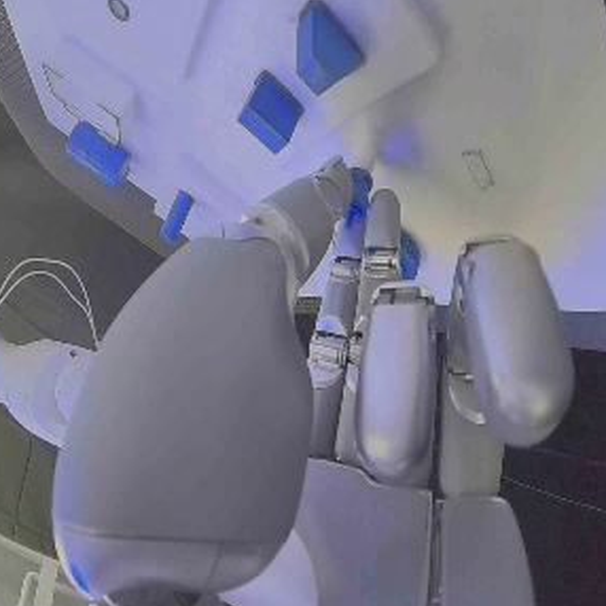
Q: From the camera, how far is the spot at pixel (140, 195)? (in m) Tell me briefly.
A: Looking through the camera, the spot at pixel (140, 195) is about 0.353 m away.
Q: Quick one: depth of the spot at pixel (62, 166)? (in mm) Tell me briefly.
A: The distance from the camera to the spot at pixel (62, 166) is 391 mm.
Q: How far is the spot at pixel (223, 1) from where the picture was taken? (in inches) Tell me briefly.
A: The estimated depth of the spot at pixel (223, 1) from the camera is 3.1 in.
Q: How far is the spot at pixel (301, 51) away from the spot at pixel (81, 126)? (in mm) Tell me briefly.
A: Going straight from the spot at pixel (301, 51) to the spot at pixel (81, 126) covers 244 mm.
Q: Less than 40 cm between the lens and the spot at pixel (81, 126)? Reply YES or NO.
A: YES
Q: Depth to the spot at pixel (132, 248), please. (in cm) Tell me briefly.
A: The estimated depth of the spot at pixel (132, 248) from the camera is 109.6 cm.
